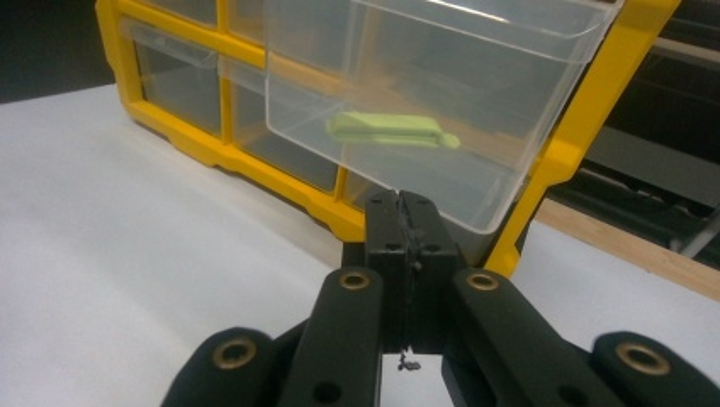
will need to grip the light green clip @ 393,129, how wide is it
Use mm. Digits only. 12
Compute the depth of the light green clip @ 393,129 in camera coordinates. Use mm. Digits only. 141
